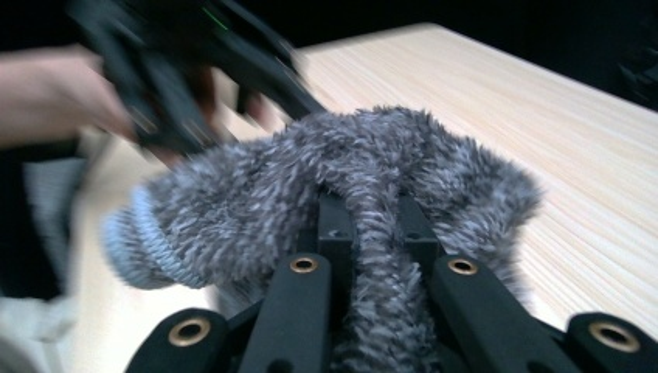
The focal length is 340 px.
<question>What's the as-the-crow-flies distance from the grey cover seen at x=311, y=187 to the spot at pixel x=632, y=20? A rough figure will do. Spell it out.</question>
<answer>one hundred seventy-three centimetres</answer>
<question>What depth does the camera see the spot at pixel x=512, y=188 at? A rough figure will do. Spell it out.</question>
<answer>ten centimetres</answer>
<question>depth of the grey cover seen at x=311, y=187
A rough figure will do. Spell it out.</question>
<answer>nine centimetres</answer>
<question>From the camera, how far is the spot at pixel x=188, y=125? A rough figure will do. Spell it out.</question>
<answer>fifteen centimetres</answer>
